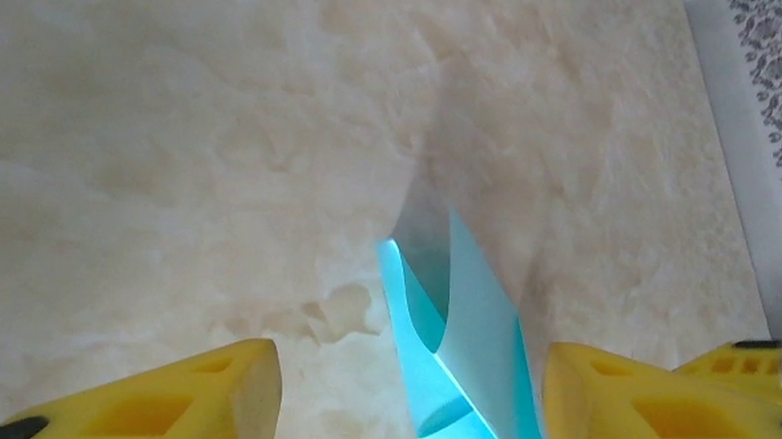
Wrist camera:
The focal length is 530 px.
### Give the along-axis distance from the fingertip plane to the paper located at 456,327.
12.2 cm

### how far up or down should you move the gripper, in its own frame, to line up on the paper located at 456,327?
10.1 cm down

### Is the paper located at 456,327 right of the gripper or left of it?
right

